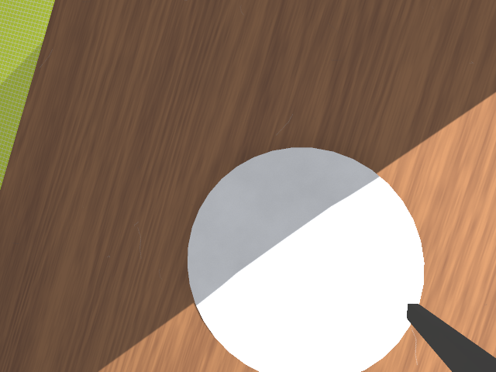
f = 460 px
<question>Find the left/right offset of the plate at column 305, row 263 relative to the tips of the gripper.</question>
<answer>Right 7.9 centimetres</answer>
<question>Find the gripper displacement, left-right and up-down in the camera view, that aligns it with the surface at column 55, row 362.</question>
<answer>Left 15.0 centimetres, then down 19.1 centimetres</answer>
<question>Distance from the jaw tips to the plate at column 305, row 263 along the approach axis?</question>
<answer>25.0 centimetres</answer>
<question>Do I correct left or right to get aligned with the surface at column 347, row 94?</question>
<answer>Right</answer>
